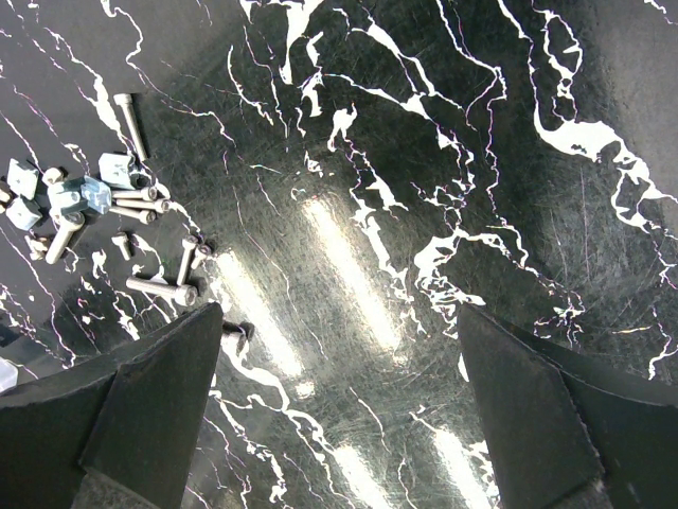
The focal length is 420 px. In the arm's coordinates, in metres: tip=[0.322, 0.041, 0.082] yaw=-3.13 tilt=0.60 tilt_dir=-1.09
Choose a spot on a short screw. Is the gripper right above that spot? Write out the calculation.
Short screw: pixel (146, 216)
Going straight down, the gripper lands at: (381, 250)
Error right in the picture ≈ -0.136 m
Error up in the picture ≈ 0.013 m
Picture right, in the arm's axes = (cos(yaw), sin(yaw)) = (cos(-3.13), sin(-3.13)) = (-1.000, -0.012)
Picture up, in the arm's axes = (-sin(yaw), cos(yaw)) = (0.012, -1.000)
Move = error right * picture right + error up * picture up = -0.136 * (-1.000, -0.012) + 0.013 * (0.012, -1.000) = (0.136, -0.011) m
Goal = tip + move = (0.322, 0.041) + (0.136, -0.011) = (0.458, 0.030) m
Length of the move = sqrt(0.136^2 + (-0.011)^2) = 0.136 m
Lined up (within 0.02 m)? 0.136 >= 0.02, so no
